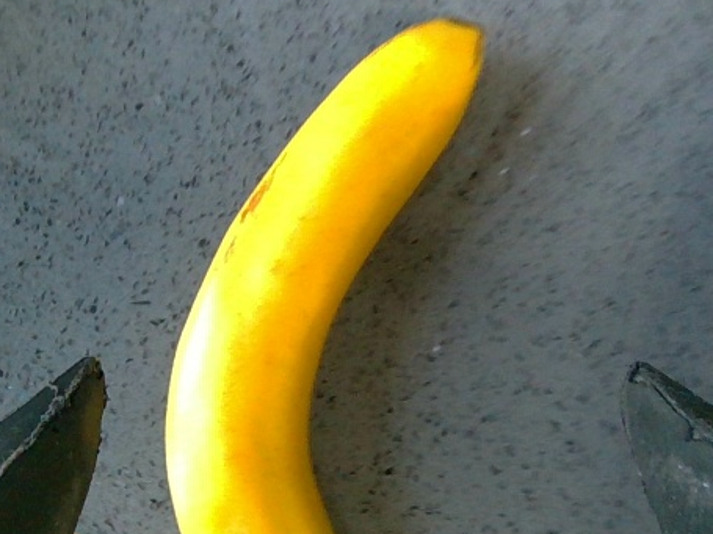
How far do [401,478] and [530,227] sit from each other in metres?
0.088

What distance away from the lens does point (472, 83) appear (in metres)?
0.182

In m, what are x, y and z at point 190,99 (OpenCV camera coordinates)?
(-0.057, -0.058, 0.209)

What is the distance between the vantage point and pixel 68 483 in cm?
8.5

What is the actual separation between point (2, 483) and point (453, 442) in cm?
14.5

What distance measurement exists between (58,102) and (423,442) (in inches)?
6.59

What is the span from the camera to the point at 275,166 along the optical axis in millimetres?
175

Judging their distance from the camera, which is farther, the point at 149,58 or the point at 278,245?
the point at 149,58

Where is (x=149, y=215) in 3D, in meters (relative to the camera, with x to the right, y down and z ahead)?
(-0.069, -0.017, 0.203)

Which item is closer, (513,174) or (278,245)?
(278,245)

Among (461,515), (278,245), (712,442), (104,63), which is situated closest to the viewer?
(712,442)

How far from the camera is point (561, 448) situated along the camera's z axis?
0.194 m

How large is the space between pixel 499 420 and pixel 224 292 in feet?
0.305

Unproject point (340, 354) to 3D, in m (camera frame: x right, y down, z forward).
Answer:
(-0.005, 0.027, 0.197)

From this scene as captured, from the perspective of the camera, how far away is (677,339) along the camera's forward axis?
199mm

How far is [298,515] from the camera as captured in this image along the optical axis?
163mm

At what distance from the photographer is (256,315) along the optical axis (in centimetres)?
16.2

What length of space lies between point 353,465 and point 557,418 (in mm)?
63

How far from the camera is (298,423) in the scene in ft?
0.552

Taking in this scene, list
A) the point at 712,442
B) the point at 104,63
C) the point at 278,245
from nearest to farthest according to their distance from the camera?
1. the point at 712,442
2. the point at 278,245
3. the point at 104,63

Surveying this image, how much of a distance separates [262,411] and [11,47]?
0.161 m

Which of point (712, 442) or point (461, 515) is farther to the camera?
point (461, 515)

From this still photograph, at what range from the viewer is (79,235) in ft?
0.664
